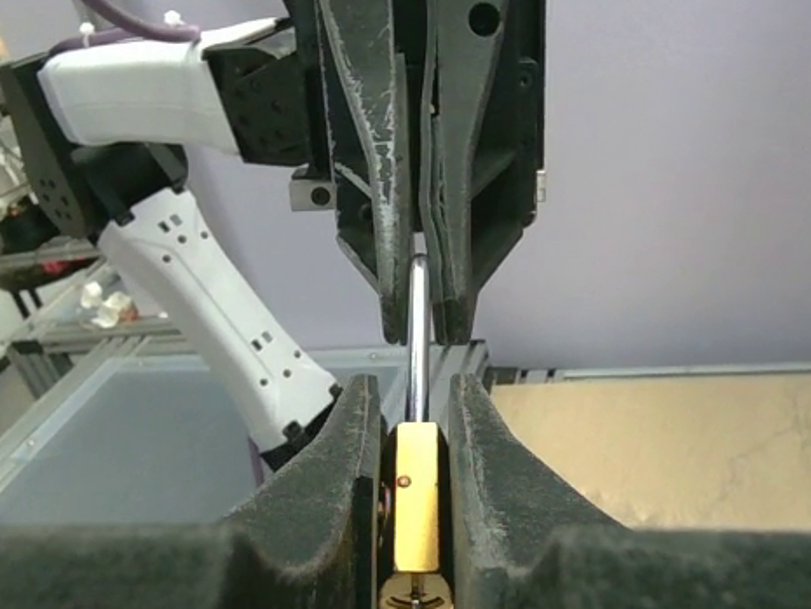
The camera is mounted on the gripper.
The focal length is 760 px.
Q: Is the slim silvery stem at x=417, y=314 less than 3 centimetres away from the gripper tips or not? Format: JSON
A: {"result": true}
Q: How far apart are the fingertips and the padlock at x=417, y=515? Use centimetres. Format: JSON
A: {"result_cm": 3.5}
